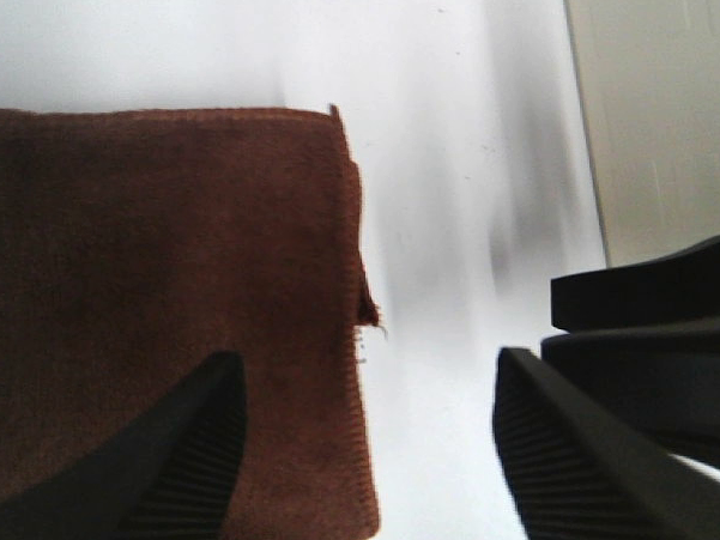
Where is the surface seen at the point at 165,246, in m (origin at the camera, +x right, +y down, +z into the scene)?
(-0.052, -0.007, 0.160)

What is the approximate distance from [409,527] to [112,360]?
148 millimetres

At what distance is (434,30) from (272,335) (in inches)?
6.93

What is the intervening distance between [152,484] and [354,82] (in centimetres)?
19.3

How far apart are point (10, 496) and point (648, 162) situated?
0.358m

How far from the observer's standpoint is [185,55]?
0.189m

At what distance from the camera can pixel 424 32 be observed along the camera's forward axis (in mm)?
269

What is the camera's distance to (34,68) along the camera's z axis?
0.160 m

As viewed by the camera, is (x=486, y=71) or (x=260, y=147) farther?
(x=486, y=71)

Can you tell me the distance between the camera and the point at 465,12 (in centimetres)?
29.1

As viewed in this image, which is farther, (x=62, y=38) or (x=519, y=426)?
(x=62, y=38)

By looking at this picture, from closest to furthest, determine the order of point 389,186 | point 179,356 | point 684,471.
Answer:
point 684,471 < point 179,356 < point 389,186

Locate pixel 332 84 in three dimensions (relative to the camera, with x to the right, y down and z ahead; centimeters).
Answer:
(-1.1, -7.3, 22.9)

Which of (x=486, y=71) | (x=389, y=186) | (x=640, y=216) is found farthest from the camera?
(x=640, y=216)

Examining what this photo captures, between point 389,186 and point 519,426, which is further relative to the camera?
point 389,186

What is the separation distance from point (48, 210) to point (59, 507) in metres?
0.095

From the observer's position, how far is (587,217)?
1.184ft

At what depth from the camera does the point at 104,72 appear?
17.2 cm

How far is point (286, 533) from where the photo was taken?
173 millimetres

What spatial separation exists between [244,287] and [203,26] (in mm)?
91

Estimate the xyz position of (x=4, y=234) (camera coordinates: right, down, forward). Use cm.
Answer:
(-8.3, -0.8, 14.0)

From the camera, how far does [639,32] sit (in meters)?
0.345

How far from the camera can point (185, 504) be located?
0.290 ft
